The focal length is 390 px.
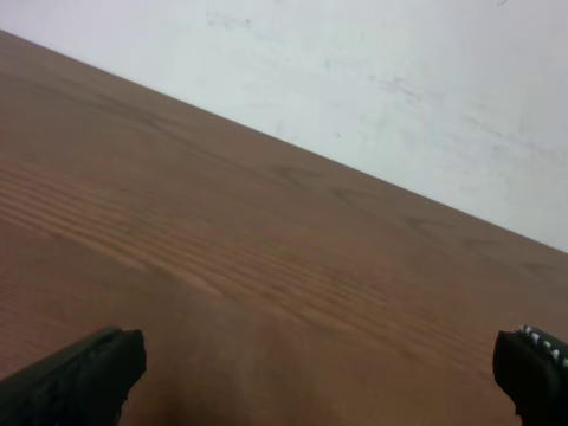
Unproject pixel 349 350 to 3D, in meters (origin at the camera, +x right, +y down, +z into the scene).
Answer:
(0.055, 0.114, 0.314)

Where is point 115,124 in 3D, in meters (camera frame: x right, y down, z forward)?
(-0.204, -0.108, 0.490)

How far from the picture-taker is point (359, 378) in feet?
0.968

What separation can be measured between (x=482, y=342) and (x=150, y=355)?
31.3 centimetres

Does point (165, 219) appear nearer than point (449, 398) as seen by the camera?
No

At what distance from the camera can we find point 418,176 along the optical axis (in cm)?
61.3

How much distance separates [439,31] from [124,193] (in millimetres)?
450

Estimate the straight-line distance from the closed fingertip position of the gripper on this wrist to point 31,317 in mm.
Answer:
236

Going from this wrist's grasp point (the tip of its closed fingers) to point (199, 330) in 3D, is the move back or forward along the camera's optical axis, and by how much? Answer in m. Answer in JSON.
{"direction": "forward", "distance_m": 0.193}

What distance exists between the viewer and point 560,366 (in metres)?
0.069

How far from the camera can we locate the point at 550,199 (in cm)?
59.3

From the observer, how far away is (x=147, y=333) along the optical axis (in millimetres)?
274

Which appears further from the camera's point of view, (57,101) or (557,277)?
(557,277)

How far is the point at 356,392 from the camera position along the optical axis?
283 millimetres

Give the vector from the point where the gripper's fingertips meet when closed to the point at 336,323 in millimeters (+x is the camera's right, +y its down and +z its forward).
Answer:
(38, 63, 240)

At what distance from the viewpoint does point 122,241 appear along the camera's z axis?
1.102 ft

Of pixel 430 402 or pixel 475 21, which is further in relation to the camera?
pixel 475 21

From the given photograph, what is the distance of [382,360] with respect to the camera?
0.316 m

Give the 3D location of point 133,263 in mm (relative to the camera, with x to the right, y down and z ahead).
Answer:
(-120, 40, 321)

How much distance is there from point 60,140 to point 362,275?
349 millimetres

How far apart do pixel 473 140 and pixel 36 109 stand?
0.584m

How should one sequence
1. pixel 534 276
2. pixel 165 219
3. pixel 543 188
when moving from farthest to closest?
pixel 543 188 → pixel 534 276 → pixel 165 219

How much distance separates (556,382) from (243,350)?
0.794ft

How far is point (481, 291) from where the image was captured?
0.448 metres

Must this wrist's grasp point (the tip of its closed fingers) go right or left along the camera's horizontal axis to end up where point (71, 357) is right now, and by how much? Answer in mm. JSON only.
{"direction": "left", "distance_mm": 49}

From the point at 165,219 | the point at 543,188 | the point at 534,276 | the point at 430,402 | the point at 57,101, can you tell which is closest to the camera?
the point at 430,402

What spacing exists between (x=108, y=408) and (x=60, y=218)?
0.964ft
